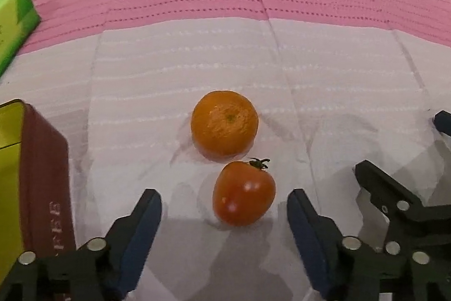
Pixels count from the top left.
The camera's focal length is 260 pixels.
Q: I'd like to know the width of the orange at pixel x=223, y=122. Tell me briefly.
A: The breadth of the orange at pixel x=223, y=122 is about 3.8 cm.
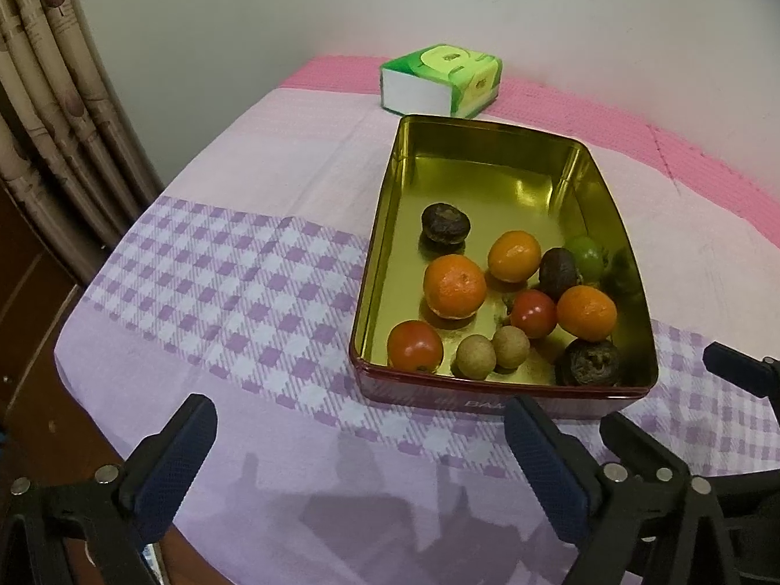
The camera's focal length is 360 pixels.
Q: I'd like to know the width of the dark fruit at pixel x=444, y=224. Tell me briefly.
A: The breadth of the dark fruit at pixel x=444, y=224 is about 3.6 cm.
